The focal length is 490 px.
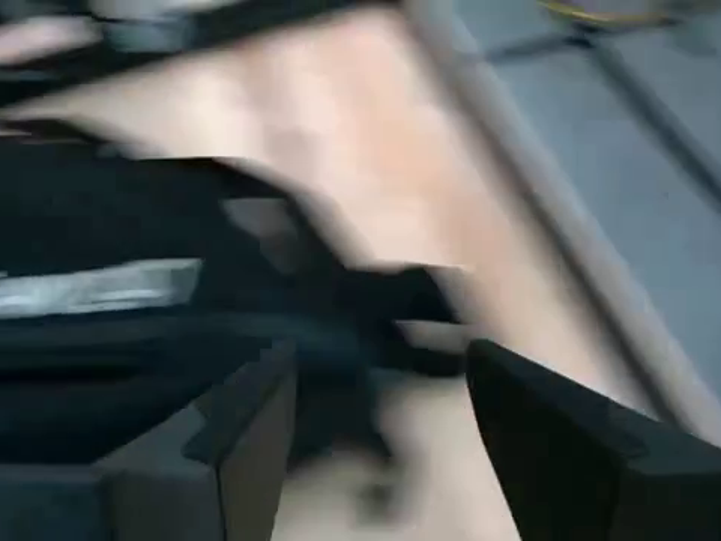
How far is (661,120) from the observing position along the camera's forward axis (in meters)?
1.661

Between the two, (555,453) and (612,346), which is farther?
(612,346)

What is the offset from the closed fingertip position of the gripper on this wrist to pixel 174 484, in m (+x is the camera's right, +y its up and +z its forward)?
(-0.022, -0.001, -0.065)

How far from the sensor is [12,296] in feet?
0.963

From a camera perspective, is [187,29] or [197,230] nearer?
[197,230]

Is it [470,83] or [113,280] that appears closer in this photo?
[113,280]

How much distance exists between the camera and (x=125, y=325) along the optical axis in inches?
11.49

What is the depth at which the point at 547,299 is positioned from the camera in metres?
0.394

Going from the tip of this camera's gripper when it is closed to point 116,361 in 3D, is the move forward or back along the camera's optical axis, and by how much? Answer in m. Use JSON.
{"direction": "forward", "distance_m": 0.169}

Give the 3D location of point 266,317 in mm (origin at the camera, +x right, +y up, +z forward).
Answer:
(-60, -30, 308)

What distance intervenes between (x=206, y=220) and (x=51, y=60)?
43.6cm

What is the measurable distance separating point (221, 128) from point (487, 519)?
0.450 m

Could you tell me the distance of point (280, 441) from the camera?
0.087 m

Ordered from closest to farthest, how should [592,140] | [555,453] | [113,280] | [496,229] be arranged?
[555,453] < [113,280] < [496,229] < [592,140]

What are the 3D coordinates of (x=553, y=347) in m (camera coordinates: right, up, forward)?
(0.145, -0.058, 0.373)

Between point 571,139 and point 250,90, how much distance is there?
1394mm

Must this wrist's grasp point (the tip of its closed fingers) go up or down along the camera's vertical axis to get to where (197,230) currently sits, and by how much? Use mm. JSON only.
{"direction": "up", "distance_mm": 48}

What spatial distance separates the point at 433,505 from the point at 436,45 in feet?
1.543

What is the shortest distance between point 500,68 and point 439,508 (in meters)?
1.843

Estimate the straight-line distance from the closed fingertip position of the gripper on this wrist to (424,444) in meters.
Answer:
0.260

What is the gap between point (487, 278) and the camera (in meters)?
0.409

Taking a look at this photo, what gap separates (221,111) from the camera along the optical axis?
545mm

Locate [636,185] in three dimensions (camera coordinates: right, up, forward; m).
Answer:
(0.847, 0.261, 1.541)

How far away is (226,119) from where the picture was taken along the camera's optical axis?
53.7 cm

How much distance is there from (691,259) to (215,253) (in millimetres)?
1476

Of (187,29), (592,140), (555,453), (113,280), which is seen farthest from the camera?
(592,140)

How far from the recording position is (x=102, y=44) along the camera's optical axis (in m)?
0.587
